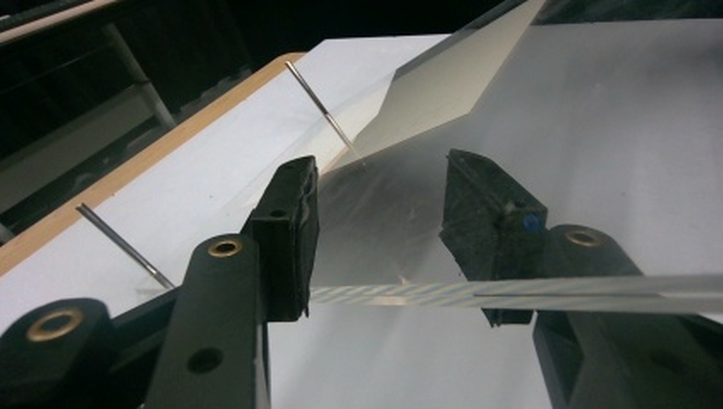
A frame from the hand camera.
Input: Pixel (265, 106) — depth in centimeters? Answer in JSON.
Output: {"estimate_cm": 45.9}
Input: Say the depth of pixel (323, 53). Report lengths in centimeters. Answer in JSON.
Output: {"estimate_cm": 56.2}
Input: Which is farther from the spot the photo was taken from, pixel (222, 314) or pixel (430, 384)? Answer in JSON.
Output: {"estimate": "pixel (430, 384)"}
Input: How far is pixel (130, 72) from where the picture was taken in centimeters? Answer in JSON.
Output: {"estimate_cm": 165.6}
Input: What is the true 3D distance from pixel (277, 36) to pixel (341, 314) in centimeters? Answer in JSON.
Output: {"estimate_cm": 129.1}
